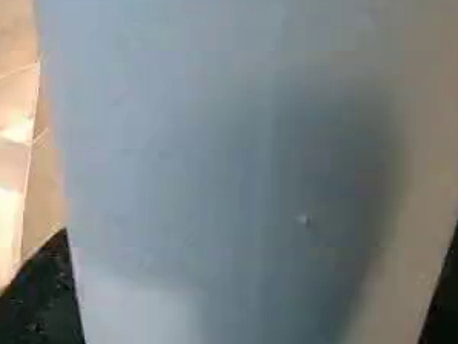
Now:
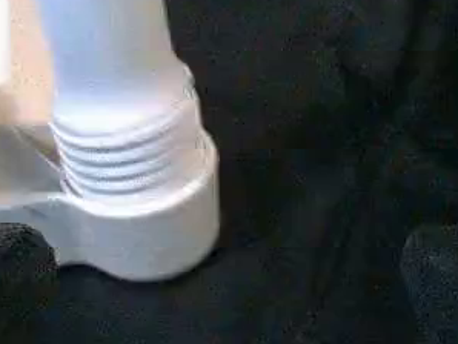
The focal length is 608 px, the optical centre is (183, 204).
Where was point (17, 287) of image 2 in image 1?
on the gripper
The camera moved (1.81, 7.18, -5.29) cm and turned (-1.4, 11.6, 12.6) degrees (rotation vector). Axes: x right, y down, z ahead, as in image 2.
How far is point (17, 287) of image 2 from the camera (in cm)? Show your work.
In image 1: it moves with the camera, so can't triangulate
Depth: about 9.1 cm
